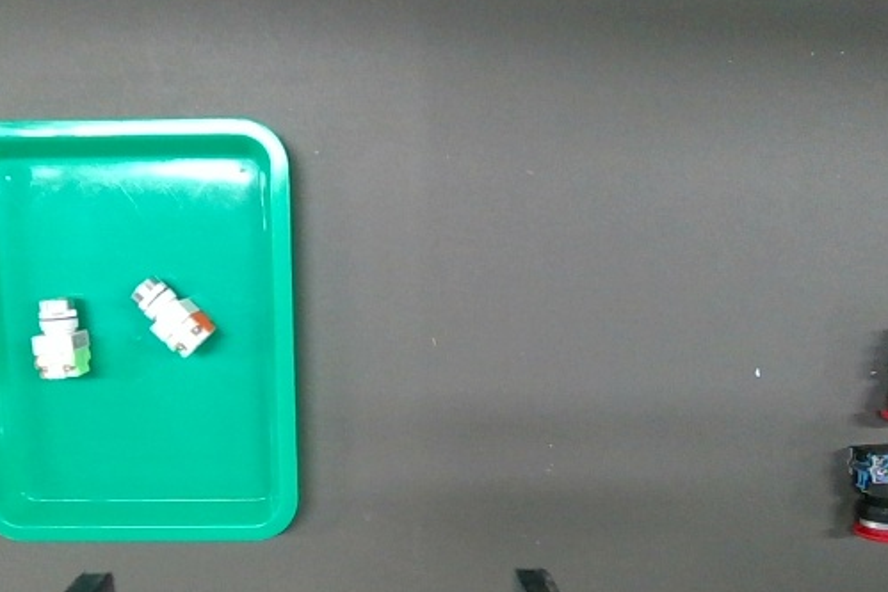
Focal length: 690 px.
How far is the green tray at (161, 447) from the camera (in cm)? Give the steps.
Real size ~ 33.1 cm
Edges: (114, 121), (124, 538)
Apparent size = sqrt((124 - 114)**2 + (538 - 121)**2) = 417 px
Depth = focal length * real size / apparent size = 690 * 33.1 / 417 = 54.8 cm
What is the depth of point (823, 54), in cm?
52.4
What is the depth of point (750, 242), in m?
0.548
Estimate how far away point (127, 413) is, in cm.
57.5
